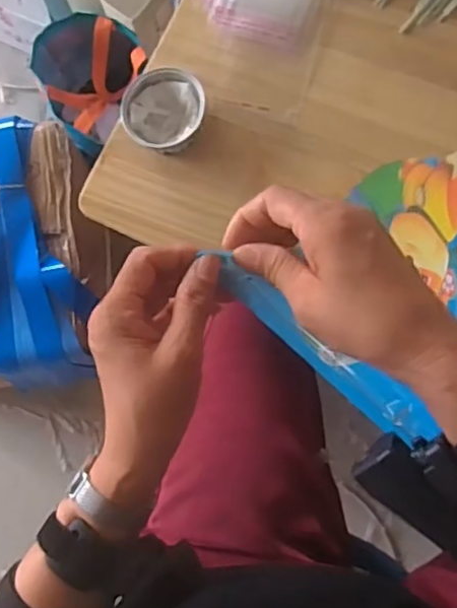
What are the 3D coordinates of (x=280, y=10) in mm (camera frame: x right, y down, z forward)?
(50, -306, 682)

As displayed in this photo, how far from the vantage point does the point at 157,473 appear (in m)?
0.38

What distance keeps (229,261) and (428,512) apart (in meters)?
0.18

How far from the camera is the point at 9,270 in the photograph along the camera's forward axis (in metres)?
0.85

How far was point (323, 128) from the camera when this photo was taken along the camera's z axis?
2.177ft

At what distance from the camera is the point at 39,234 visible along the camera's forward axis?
2.841ft

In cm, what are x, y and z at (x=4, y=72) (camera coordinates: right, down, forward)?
(-47.5, -48.3, 130.1)

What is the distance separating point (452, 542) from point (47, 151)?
30.06 inches

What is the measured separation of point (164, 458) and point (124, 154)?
1.267ft

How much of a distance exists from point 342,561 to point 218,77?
50.8 centimetres

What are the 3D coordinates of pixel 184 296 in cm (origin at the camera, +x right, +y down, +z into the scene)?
(-2.8, -0.4, 37.0)

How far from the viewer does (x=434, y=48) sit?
66.7 cm

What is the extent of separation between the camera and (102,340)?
36.0 centimetres

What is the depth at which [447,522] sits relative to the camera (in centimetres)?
32.8

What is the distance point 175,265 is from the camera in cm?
38.4

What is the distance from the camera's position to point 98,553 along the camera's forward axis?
370 mm
